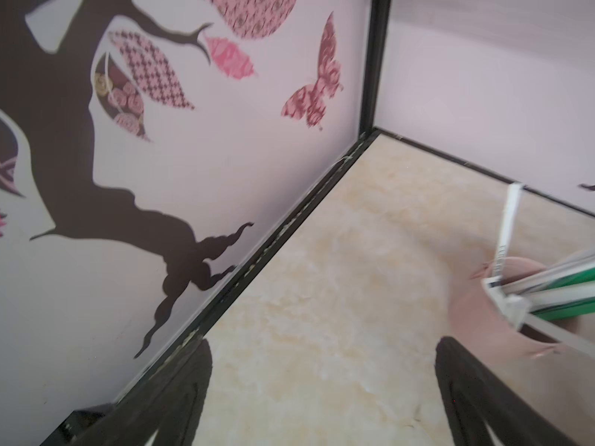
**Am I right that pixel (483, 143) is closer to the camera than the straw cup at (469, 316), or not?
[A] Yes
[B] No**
[B]

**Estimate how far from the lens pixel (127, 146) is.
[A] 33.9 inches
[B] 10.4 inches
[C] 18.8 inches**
[B]

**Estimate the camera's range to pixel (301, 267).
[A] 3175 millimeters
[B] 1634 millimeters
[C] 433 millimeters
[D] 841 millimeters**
[C]

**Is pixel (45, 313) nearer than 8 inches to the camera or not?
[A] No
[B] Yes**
[A]

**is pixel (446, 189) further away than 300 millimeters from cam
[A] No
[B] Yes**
[B]

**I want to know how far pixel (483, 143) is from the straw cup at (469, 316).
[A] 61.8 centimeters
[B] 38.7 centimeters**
[B]

